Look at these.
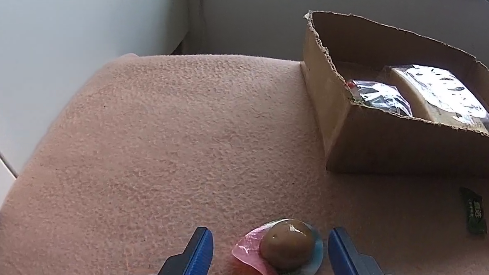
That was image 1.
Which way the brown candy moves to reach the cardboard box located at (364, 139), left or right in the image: right.
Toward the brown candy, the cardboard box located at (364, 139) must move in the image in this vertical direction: down.
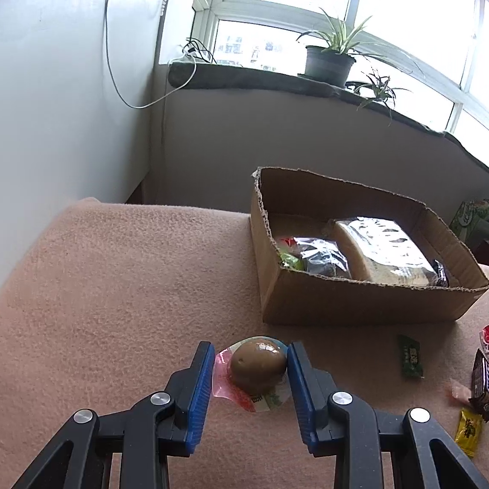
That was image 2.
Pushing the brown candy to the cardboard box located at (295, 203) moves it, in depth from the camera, farther
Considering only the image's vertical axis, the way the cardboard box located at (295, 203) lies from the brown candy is up.
